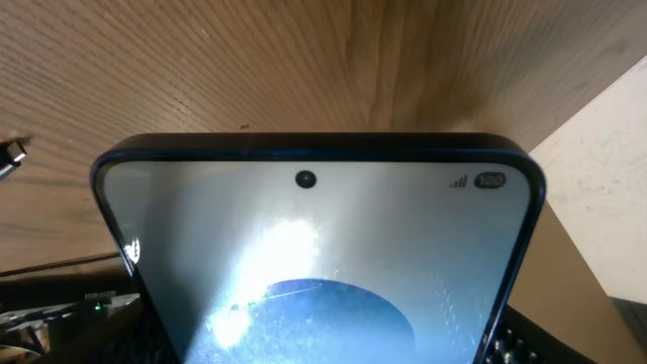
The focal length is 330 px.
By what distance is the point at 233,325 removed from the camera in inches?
2.88

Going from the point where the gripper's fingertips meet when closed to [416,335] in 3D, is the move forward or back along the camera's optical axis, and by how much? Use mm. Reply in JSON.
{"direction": "back", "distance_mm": 24}

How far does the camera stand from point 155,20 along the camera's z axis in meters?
0.125

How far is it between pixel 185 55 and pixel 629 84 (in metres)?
0.578

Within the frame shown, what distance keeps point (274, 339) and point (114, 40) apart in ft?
0.414

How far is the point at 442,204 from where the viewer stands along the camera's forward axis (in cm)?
5.6

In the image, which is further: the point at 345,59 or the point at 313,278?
the point at 345,59

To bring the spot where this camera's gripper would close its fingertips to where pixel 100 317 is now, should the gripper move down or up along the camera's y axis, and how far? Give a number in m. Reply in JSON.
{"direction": "down", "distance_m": 0.137}

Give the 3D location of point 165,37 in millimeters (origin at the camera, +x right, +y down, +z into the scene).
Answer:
(-66, -59, 134)

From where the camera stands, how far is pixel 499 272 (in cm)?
6.1

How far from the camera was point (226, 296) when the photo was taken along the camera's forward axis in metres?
0.069

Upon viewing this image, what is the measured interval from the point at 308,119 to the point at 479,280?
19.7 centimetres

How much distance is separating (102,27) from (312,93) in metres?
0.119

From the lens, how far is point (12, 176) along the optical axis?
0.580 ft

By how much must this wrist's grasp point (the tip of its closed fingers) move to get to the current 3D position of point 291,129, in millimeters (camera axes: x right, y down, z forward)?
(-25, -73, 154)

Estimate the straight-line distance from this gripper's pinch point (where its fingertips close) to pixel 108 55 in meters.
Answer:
0.127

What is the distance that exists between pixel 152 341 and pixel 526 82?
38.8cm

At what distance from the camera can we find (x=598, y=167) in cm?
58.2

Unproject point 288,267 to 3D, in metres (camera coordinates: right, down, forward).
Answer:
(-0.007, 0.017, 0.064)

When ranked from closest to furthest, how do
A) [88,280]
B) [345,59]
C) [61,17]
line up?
1. [61,17]
2. [345,59]
3. [88,280]

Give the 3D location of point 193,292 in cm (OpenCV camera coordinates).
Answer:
(-2.8, 2.3, 6.9)

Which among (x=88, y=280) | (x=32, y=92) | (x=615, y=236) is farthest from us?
(x=615, y=236)

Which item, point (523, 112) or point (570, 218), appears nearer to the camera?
point (523, 112)

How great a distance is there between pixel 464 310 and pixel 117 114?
17.6cm

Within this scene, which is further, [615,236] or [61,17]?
[615,236]

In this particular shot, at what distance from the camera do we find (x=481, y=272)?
0.062m

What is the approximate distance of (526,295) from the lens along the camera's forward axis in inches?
30.30
